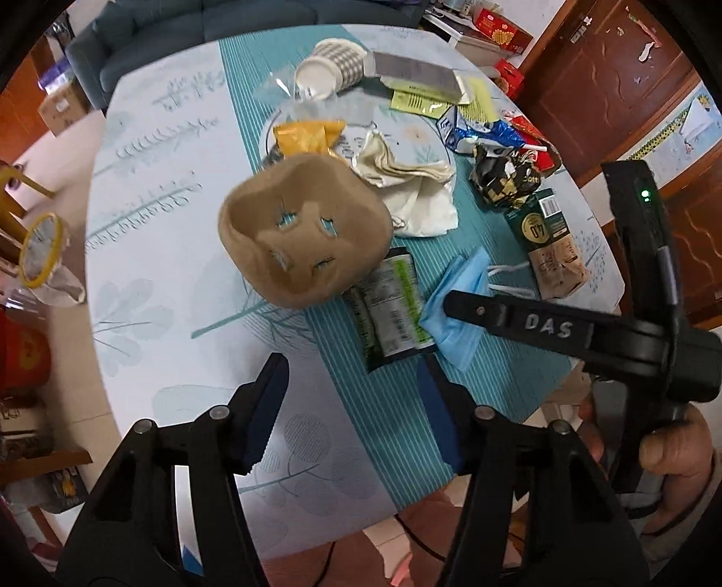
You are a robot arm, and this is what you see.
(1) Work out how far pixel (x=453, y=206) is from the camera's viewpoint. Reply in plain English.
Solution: The range from the camera to pixel (x=453, y=206) is 22.1 centimeters.
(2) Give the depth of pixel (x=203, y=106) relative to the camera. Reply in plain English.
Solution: The distance from the camera to pixel (x=203, y=106) is 25.2 centimeters.
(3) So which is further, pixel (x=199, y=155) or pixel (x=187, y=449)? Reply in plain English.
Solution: Seen from the camera, of pixel (x=199, y=155) and pixel (x=187, y=449) the further one is pixel (x=199, y=155).
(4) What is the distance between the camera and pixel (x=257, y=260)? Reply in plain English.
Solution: The scene depth at pixel (x=257, y=260) is 16.7 centimeters.
